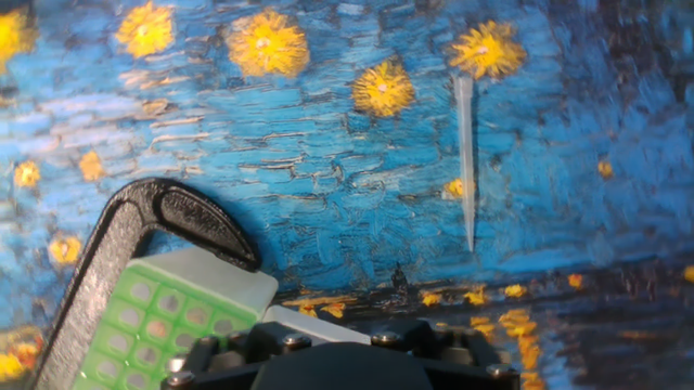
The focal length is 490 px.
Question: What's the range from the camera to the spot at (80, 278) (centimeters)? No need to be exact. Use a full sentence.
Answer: Seen from the camera, the spot at (80, 278) lies at a depth of 41 centimeters.

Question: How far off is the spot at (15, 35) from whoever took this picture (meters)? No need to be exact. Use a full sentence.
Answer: From the lens, the spot at (15, 35) is about 0.41 meters away.

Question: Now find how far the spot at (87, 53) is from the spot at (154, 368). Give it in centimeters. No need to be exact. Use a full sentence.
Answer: The distance separating the spot at (154, 368) and the spot at (87, 53) is roughly 27 centimeters.

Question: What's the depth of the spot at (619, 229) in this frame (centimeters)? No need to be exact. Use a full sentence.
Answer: The spot at (619, 229) lies at roughly 42 centimeters from the camera.

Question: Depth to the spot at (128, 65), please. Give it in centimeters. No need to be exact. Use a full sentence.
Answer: Measured from the camera, the spot at (128, 65) is 42 centimeters away.

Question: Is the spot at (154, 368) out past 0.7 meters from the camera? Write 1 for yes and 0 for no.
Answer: 0

